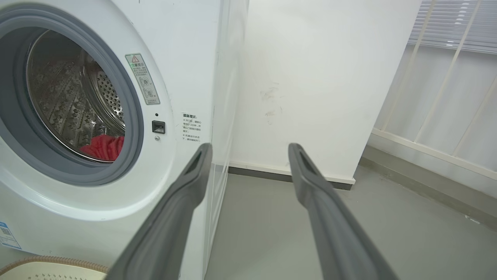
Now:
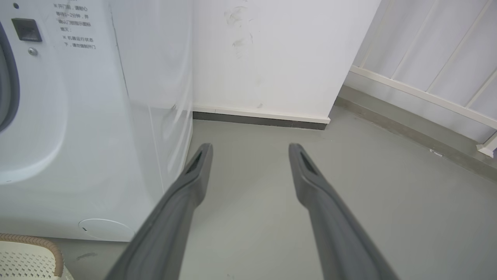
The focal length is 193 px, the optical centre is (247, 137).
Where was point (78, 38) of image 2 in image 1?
[191, 136]
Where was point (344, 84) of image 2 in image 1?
[368, 144]
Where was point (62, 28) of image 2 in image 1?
[183, 131]
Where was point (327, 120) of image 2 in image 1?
[353, 181]
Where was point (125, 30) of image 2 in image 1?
[215, 129]
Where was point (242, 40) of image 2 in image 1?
[274, 111]
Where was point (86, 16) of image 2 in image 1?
[199, 125]
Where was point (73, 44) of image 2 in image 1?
[187, 138]
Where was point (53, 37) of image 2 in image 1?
[176, 134]
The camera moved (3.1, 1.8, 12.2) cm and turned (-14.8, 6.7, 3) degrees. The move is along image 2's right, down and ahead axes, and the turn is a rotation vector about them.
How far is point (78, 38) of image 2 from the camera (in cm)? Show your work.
In image 1: (191, 136)
Lens distortion: too large to triangulate
Depth ≈ 18.0 cm
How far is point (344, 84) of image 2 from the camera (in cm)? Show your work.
In image 1: (368, 144)
Lens distortion: small
With the camera's turn undone = (368, 144) rotated by (14.8, -6.7, -3) degrees = (340, 89)
Parallax in y = 89 − 84 = 5 px, too small to triangulate
Depth ≈ 152.6 cm
